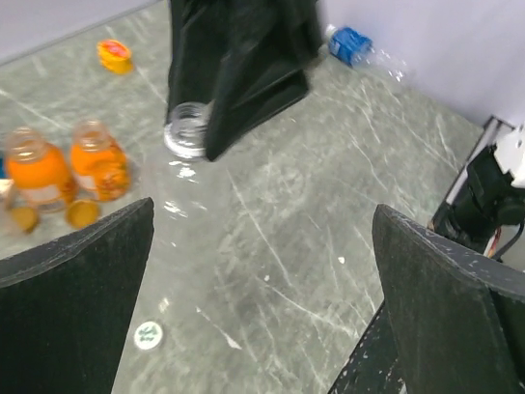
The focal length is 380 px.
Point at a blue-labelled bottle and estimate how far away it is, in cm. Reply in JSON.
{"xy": [350, 43], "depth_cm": 76.1}
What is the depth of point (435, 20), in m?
0.709
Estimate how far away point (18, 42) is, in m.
0.667
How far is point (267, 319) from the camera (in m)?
0.452
